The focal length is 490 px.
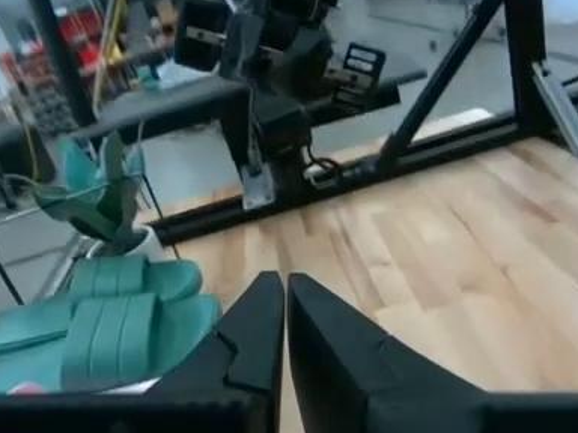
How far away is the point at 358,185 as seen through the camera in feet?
2.643

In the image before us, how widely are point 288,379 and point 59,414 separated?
0.213ft

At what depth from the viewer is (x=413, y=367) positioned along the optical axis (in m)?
0.067

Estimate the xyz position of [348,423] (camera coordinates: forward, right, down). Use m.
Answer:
(0.065, 0.008, 0.027)

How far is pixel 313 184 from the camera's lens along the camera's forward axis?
79.8 cm

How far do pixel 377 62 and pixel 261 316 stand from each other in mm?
391

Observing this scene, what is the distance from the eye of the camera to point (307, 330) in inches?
3.27

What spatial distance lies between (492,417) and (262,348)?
0.038 m

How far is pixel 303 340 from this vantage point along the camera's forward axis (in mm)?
87

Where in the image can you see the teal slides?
[97,334]

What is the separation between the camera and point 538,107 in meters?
0.725

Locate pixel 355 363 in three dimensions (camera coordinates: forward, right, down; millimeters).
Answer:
(67, 9, 20)

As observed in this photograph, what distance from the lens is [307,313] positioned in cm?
8.5

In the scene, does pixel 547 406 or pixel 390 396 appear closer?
pixel 547 406

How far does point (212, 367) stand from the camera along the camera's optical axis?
64 mm

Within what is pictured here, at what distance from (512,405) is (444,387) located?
0.026m
